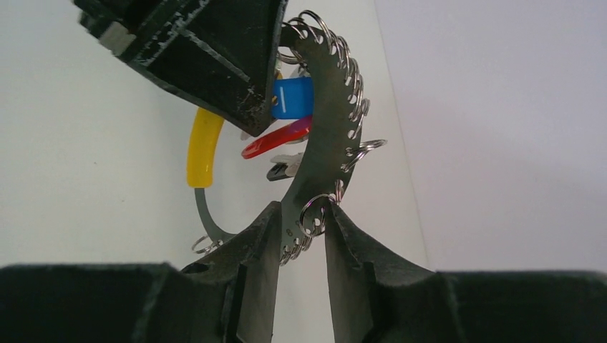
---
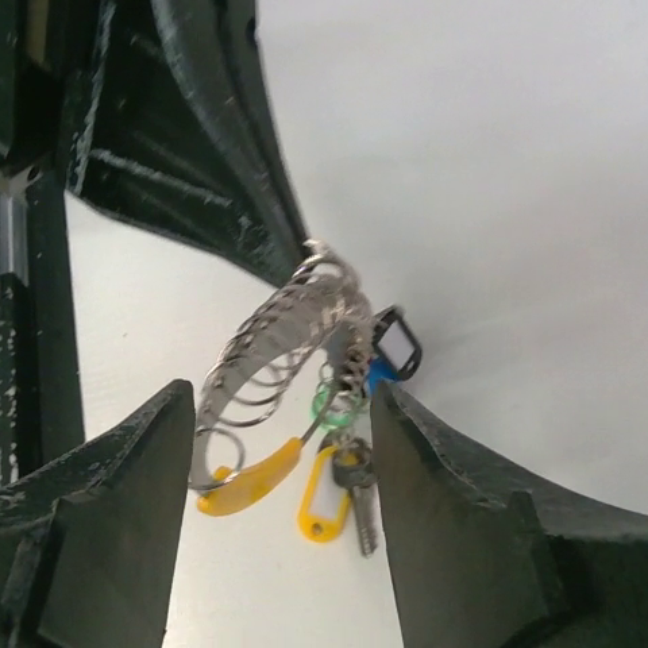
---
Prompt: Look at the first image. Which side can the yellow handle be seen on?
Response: left

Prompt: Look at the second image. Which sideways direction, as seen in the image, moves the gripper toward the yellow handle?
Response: left

